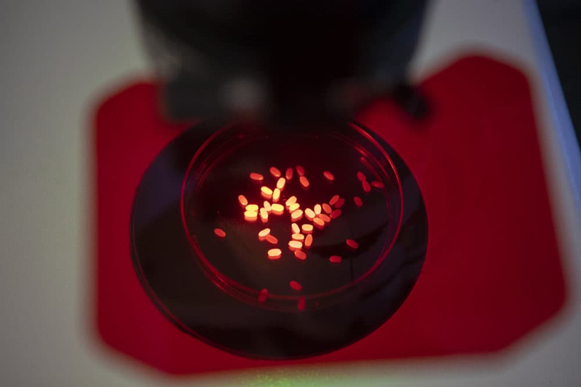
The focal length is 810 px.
Can you estimate how wide the glass petri dish located at (241, 233) actually is? Measure in centimeters. 8.9 centimetres.
